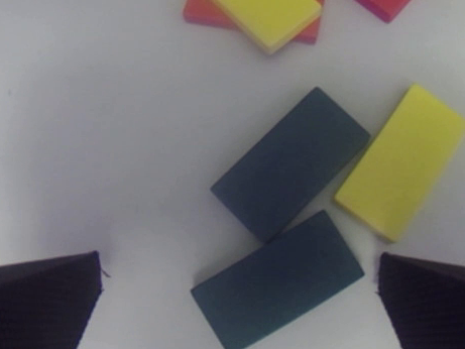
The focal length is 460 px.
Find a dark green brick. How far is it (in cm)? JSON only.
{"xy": [278, 280], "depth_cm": 11.7}
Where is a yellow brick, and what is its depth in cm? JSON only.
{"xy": [403, 160], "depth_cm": 12.2}
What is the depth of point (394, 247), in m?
0.122
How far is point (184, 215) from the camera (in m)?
0.128
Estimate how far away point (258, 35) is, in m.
0.128
